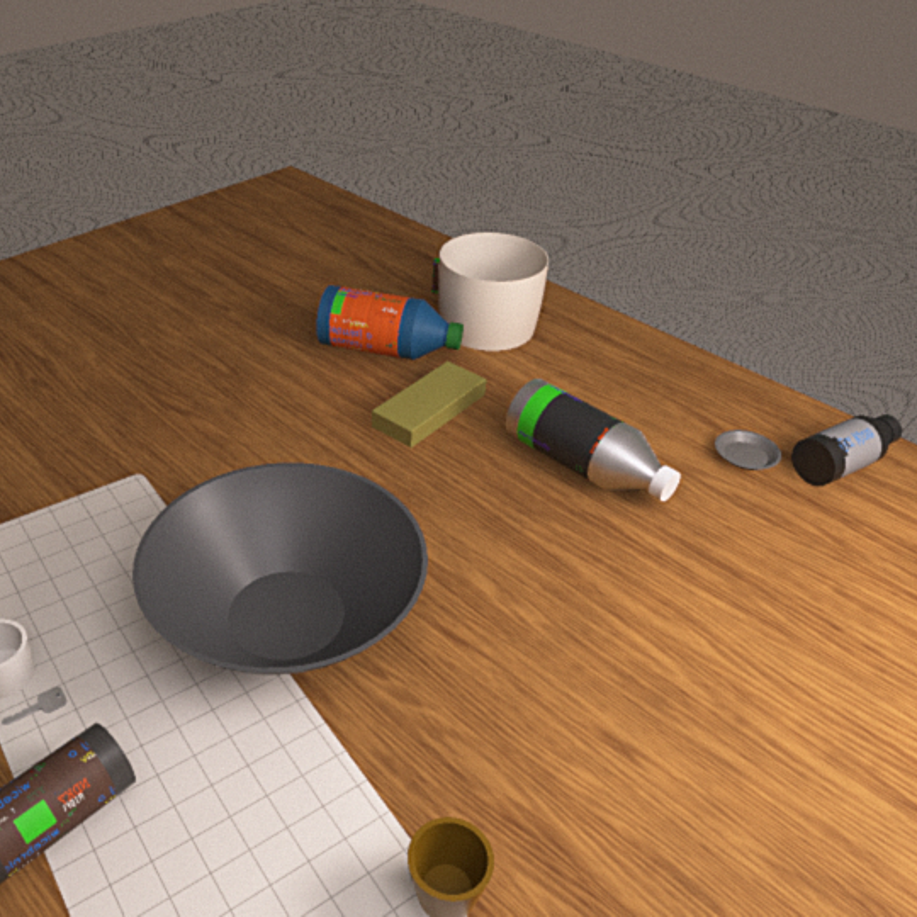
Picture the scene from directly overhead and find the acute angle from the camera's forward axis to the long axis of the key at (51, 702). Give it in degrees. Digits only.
49
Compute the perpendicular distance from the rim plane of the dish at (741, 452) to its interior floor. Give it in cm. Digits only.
0.7
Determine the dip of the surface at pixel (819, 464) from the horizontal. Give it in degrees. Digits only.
90
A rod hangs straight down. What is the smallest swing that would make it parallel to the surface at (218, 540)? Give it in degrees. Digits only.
44
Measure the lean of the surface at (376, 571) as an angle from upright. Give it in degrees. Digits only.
44
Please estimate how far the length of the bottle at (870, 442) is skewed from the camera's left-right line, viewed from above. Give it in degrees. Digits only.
34
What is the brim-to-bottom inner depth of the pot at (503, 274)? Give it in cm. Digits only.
8.7
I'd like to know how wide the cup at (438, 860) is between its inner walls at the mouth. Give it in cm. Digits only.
4.5
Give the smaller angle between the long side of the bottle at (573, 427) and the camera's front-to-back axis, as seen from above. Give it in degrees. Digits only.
51
